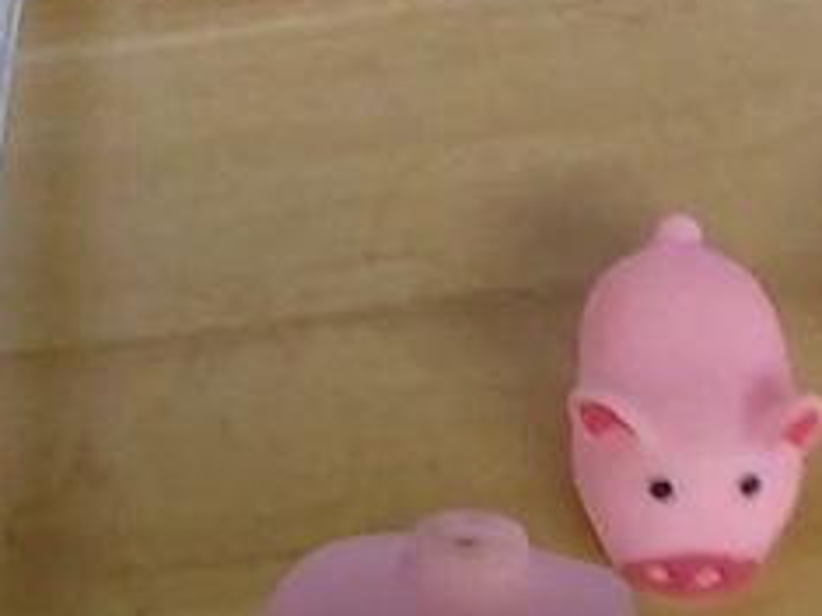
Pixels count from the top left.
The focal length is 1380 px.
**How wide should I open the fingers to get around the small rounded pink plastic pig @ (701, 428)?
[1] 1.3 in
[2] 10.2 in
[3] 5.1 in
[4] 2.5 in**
1

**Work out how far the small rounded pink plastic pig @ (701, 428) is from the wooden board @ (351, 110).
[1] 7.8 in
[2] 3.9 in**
2

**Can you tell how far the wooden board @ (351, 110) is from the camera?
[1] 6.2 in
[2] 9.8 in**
2

